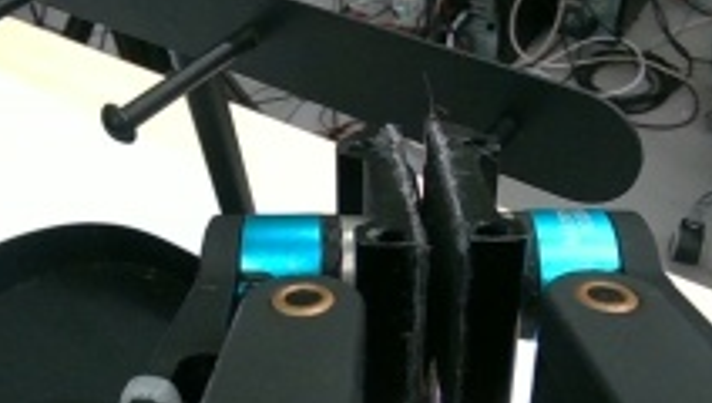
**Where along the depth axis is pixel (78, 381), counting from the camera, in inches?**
About 12.5 in from the camera.

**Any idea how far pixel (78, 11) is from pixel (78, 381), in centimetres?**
Roughly 18.0 cm in a straight line.

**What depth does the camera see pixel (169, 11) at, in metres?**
0.185 m, roughly.

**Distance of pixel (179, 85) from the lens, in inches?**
It's 6.1 in away.

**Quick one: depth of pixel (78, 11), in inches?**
It's roughly 8.0 in from the lens.

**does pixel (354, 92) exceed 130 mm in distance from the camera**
yes

